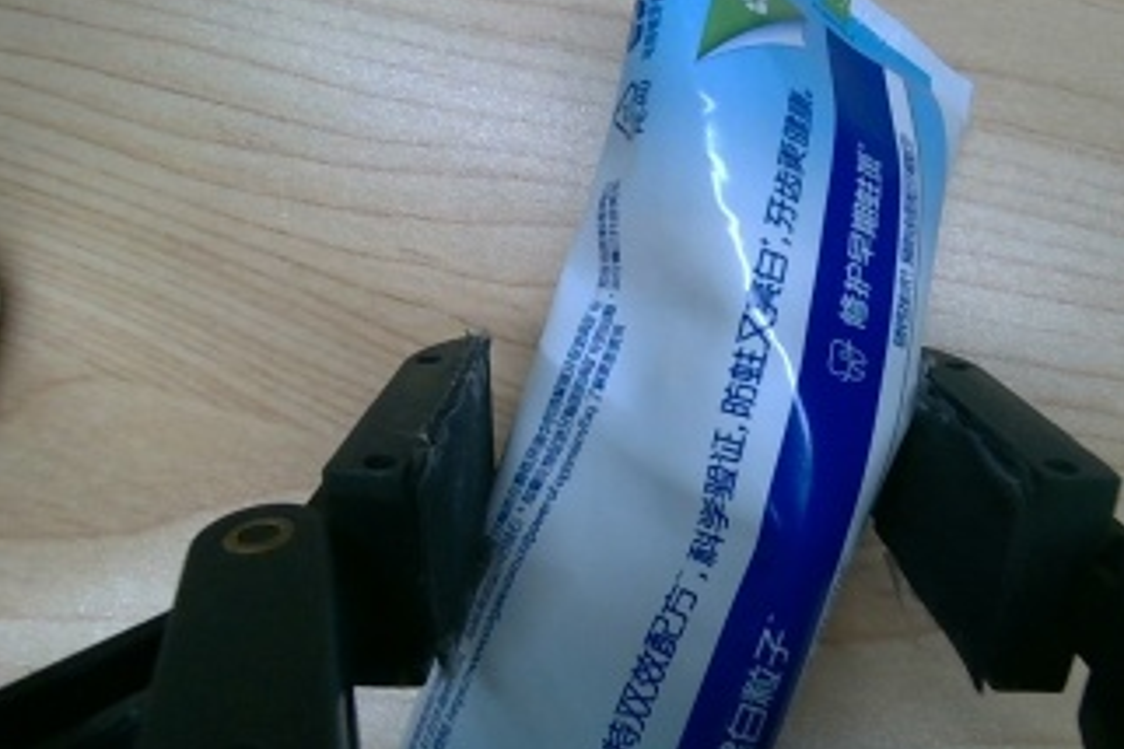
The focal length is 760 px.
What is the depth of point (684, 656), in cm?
7.7
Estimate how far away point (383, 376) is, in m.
0.115
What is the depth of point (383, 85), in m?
0.118
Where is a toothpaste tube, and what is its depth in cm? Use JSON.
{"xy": [719, 400], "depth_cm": 7.2}
